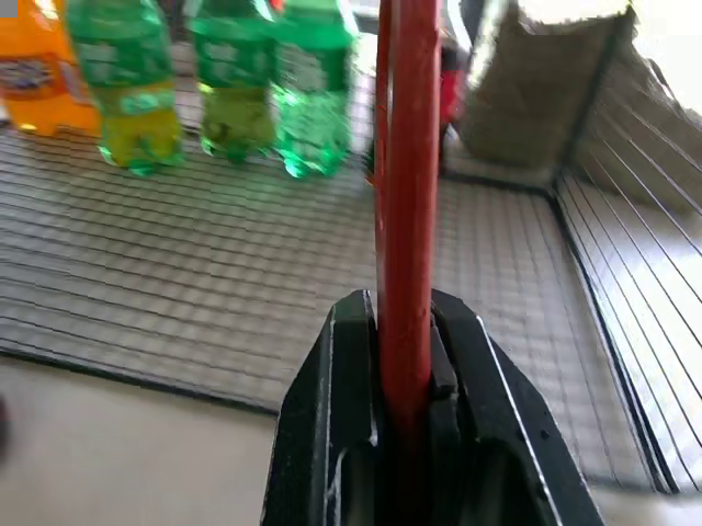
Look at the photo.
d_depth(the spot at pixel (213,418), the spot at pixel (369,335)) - 11.1 centimeters
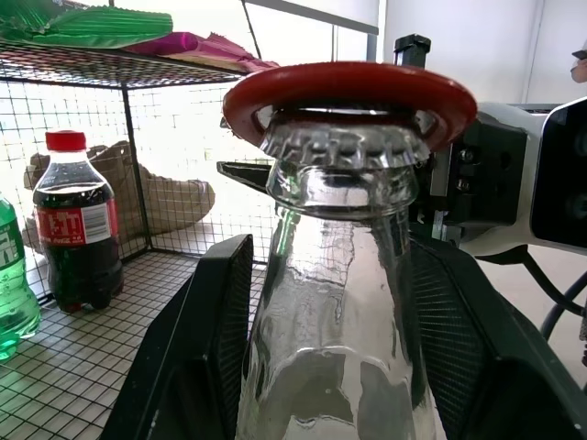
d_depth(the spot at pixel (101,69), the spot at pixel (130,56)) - 7.1 centimeters
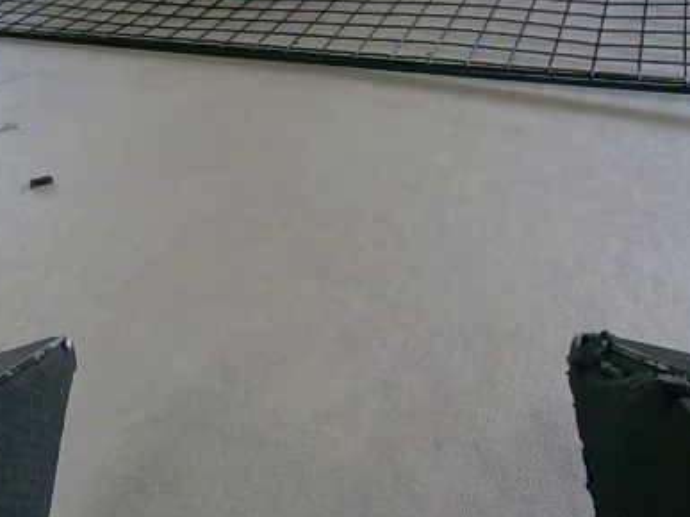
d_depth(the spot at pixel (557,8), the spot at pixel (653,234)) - 9.9 centimeters
